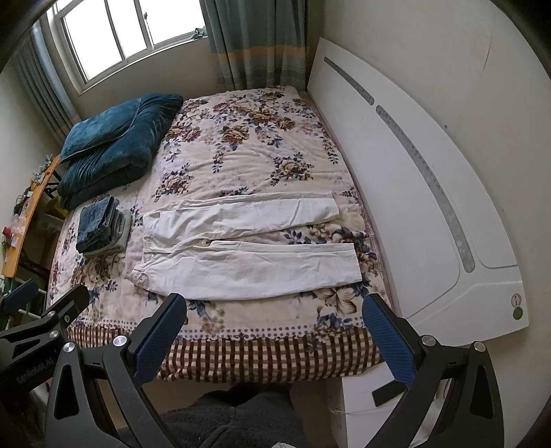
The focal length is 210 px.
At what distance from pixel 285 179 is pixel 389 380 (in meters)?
0.920

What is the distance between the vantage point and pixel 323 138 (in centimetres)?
105.1

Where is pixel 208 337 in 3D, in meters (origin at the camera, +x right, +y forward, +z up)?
(-0.219, 0.617, -0.346)

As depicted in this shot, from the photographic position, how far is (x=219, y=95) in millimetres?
1337

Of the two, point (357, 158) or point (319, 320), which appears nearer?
point (319, 320)

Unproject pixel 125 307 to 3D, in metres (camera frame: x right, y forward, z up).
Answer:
(-0.598, 0.654, -0.296)

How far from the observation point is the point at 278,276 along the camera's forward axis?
2.327 feet

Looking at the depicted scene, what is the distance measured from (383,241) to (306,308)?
403 mm

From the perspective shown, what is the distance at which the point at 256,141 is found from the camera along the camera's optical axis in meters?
1.046

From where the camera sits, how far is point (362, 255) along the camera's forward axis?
73.1 cm

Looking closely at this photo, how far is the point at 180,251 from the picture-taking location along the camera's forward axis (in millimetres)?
767

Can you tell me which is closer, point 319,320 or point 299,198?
point 319,320

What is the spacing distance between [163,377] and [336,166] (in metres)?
1.141

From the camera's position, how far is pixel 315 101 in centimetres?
130.1

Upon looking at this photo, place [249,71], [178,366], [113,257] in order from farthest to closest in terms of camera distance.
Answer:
[249,71]
[113,257]
[178,366]

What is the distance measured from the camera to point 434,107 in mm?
419

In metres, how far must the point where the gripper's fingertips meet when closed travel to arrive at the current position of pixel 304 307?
0.578

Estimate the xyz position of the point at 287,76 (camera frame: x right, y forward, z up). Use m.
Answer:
(0.105, 1.403, 1.303)

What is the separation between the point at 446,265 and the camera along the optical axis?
44.9cm

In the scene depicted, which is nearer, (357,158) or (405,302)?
(405,302)

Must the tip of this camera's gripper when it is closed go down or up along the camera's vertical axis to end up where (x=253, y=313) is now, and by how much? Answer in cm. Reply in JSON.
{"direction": "down", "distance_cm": 22.8}

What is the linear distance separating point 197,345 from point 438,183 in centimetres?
91.2

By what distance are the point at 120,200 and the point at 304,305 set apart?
3.499 feet

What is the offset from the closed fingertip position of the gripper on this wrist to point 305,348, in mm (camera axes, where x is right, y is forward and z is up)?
(98, 461, -328)

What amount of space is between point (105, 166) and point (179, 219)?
0.651 metres

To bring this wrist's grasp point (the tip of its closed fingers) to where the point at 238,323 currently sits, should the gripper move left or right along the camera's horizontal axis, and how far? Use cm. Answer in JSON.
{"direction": "left", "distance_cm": 11.9}

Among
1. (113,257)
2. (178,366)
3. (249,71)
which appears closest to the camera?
(178,366)
